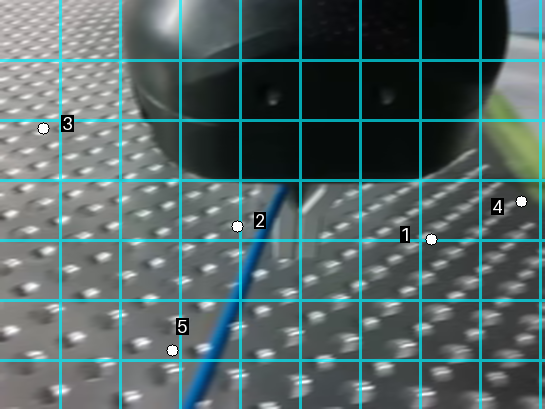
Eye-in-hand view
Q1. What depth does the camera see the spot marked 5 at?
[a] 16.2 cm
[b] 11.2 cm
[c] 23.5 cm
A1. a

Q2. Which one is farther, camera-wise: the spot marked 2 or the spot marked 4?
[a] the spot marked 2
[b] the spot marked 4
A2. b

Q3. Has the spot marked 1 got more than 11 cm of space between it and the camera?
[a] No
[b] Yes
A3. b

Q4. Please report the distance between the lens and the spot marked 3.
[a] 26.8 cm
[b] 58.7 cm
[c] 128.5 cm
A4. a

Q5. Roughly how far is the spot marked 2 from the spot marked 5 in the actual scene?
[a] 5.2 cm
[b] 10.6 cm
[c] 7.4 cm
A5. c

